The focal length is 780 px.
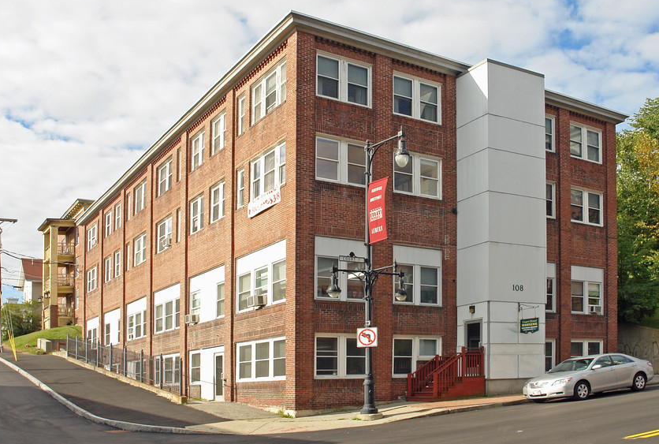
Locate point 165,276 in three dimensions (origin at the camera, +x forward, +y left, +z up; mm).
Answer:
(38811, 8071, -2669)

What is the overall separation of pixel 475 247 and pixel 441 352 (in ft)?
13.2

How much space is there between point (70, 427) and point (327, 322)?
27.4ft

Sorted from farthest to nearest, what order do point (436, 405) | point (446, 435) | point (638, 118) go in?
1. point (638, 118)
2. point (436, 405)
3. point (446, 435)

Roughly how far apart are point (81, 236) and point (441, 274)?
38442mm

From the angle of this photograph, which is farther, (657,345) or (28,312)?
(28,312)

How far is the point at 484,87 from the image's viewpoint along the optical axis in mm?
28732

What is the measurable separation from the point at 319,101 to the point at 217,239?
859 centimetres

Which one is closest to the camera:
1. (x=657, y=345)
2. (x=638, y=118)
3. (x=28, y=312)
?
(x=657, y=345)

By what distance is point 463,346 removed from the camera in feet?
91.0

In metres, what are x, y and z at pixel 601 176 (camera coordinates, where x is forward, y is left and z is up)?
(33.83, -11.96, 2.01)

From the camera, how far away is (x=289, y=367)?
25.1 meters

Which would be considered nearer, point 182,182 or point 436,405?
point 436,405

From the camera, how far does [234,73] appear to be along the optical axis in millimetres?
30964

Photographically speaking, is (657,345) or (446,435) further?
(657,345)

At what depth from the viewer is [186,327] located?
35.2 metres

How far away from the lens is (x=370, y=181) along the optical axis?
23.5 metres

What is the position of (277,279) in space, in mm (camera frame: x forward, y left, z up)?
(27004, 1799, -1977)

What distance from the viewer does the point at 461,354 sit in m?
26.6

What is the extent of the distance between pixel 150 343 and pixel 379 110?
19680 mm

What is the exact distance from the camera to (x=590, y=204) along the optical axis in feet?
110

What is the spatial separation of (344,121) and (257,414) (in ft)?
33.7

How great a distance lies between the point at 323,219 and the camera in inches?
1034
